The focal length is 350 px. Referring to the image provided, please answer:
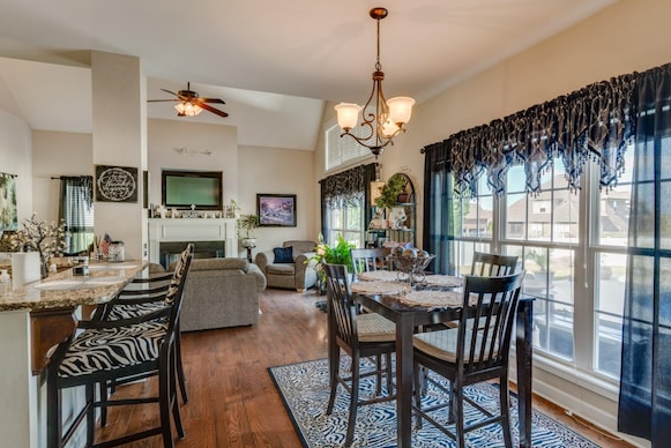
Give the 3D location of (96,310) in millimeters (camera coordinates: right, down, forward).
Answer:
(-1525, 551, 2315)

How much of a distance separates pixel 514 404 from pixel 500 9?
272cm

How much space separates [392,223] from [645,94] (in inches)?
103

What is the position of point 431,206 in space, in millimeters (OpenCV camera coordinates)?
(1015, -188, 3709)

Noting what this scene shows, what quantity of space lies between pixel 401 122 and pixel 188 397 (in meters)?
2.49

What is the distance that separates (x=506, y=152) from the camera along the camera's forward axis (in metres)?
2.80

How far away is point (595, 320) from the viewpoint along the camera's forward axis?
2.33 meters

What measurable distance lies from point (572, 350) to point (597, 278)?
1.86ft

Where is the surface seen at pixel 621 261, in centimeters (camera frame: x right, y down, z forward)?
(184, 24, 222)

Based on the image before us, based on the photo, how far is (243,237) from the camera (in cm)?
770

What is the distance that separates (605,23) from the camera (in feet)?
7.30

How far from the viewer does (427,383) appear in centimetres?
274

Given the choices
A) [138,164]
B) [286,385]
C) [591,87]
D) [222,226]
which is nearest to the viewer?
[591,87]

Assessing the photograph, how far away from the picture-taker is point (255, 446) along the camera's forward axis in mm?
2074

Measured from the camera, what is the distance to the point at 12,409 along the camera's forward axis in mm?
1486

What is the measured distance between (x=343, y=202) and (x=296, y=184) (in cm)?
219

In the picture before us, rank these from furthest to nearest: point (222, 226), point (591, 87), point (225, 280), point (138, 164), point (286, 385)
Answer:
1. point (222, 226)
2. point (225, 280)
3. point (138, 164)
4. point (286, 385)
5. point (591, 87)

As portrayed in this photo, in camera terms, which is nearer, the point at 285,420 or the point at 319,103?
the point at 285,420

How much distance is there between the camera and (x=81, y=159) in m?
7.24

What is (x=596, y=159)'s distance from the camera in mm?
2198

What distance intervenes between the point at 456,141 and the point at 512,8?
1.20m

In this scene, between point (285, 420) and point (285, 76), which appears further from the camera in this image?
point (285, 76)

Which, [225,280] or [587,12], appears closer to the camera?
[587,12]
